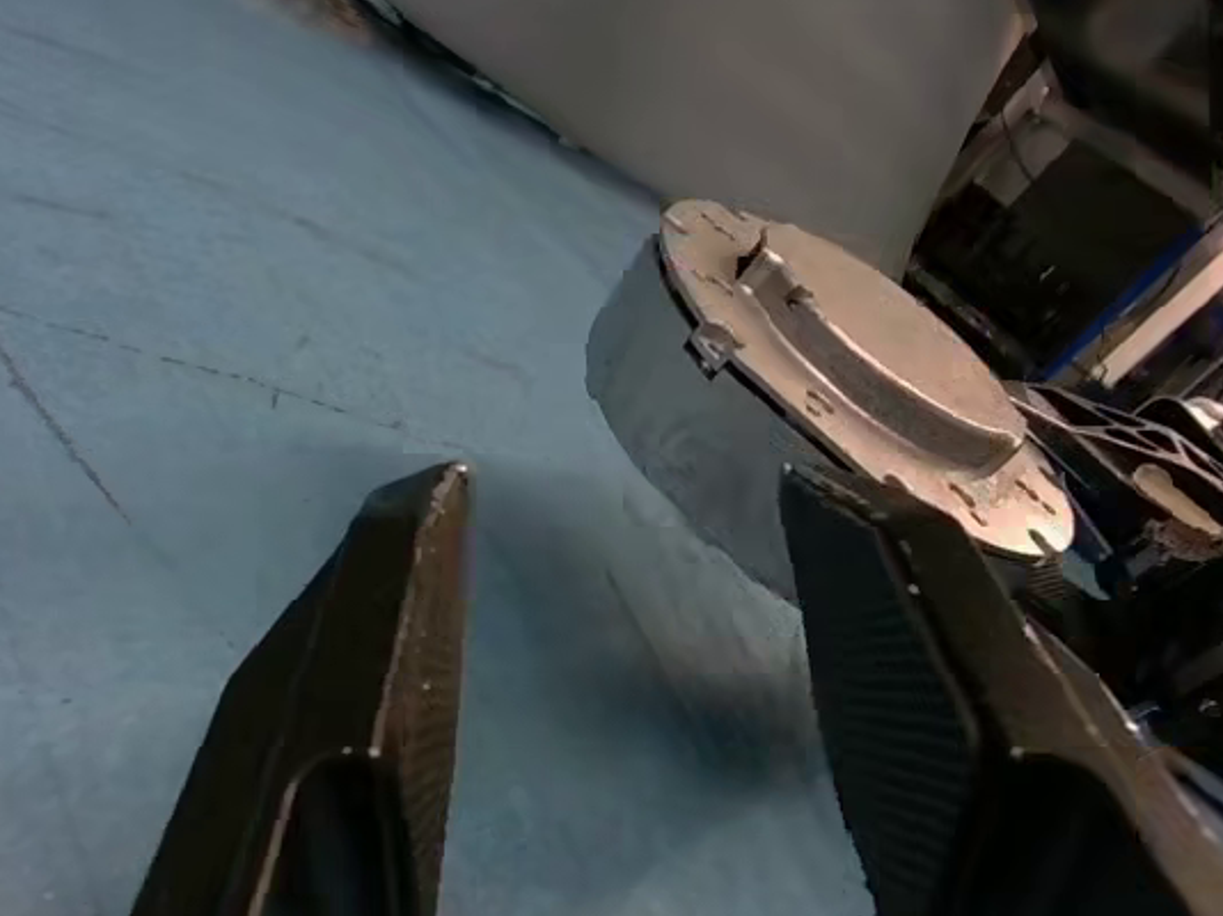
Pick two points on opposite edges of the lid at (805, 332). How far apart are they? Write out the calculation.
True size ~ 10.0 cm
Opposite edges: (658, 237), (1070, 503)
Size in the image = sqrt((1070 - 658)**2 + (503 - 237)**2) = 490 px
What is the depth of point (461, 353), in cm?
26.7
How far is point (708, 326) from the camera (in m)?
0.153
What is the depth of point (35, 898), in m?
0.090
